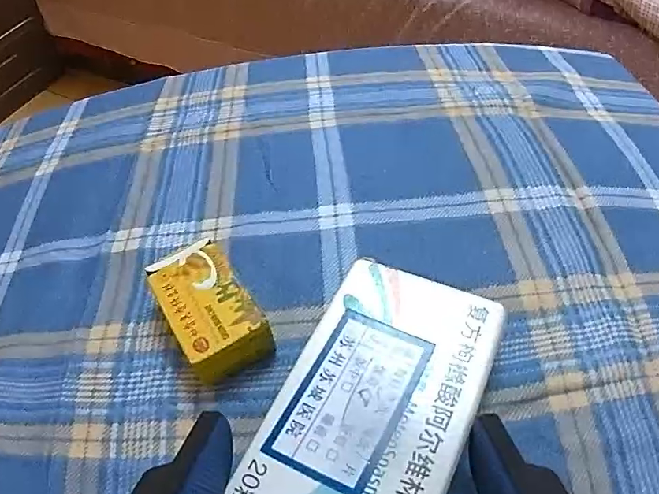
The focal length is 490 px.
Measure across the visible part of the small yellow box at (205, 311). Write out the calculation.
True size ~ 2.6 cm
Edge pixels: (172, 329), (245, 291)
Apparent size = sqrt((245 - 172)**2 + (329 - 291)**2) = 82 px
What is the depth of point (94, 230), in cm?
18.8
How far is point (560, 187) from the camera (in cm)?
19.3
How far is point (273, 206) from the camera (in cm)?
19.1
